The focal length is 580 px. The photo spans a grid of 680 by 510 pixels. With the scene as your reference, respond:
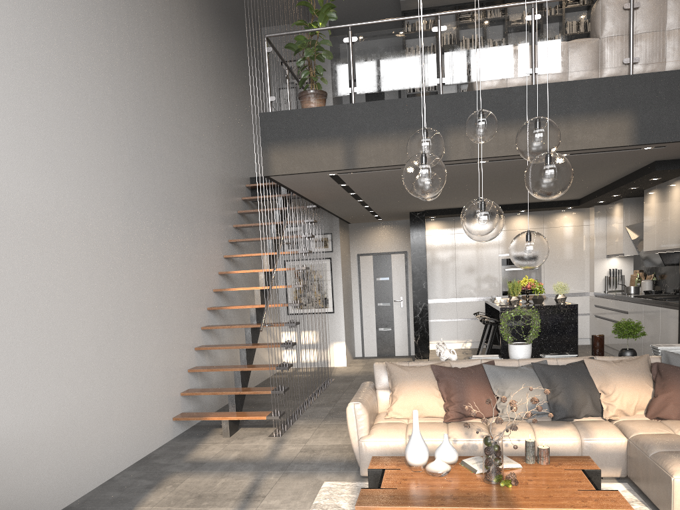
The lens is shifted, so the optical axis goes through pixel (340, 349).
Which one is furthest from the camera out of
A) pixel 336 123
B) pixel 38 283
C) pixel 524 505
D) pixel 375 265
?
pixel 375 265

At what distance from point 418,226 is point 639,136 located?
4.88 meters

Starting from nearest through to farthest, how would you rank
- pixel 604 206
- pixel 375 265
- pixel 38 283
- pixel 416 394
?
pixel 38 283 → pixel 416 394 → pixel 604 206 → pixel 375 265

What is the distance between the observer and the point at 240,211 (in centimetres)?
849

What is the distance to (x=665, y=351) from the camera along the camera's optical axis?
4.92 m

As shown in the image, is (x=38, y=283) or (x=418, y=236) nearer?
(x=38, y=283)

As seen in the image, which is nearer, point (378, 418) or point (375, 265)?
point (378, 418)

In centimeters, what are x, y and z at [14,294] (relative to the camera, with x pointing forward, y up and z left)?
(396, 38, 221)

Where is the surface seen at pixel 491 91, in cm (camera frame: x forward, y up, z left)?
(530, 235, -138)

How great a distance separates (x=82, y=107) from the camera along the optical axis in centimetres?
479

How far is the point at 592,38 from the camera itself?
17.0 feet

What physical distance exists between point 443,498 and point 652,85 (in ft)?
13.8

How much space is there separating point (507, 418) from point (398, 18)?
12.4 ft

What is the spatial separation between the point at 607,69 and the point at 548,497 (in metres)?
4.10

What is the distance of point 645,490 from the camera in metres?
3.95

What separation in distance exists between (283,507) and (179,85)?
5061mm

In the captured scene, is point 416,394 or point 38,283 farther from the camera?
point 416,394

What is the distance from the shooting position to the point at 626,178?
6973mm

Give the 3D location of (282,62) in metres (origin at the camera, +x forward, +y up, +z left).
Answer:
(5.64, 2.78, 0.56)

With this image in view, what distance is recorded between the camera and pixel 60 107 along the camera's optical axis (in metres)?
4.51

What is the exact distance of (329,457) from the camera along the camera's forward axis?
5.30m

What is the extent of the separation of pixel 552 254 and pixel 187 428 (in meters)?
6.75

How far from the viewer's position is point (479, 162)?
18.4 feet
